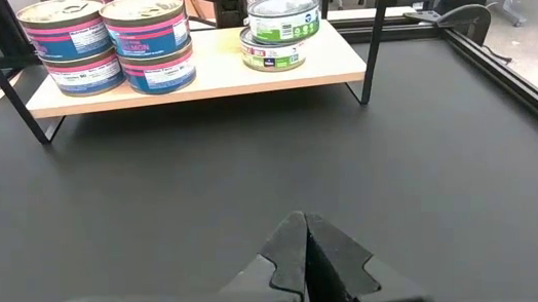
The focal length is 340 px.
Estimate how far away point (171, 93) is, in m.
0.38
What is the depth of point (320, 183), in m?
0.33
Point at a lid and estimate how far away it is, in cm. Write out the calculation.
Location: (146, 6)
Opposite edges: (101, 13), (183, 1)
Apparent span = √((183 − 101)² + (13 − 1)²) = 83 px
Physical span ≈ 8.3 cm
Depth = focal length × physical span ÷ apparent span = 340 × 8.3 ÷ 83 = 34.0 cm
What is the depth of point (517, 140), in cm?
36.6
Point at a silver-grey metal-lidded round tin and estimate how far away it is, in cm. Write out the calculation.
Location: (283, 16)
Opposite edges: (248, 22), (318, 16)
Apparent span = √((318 − 248)² + (22 − 16)²) = 70 px
Physical span ≈ 8.1 cm
Depth = focal length × physical span ÷ apparent span = 340 × 8.1 ÷ 70 = 39.3 cm
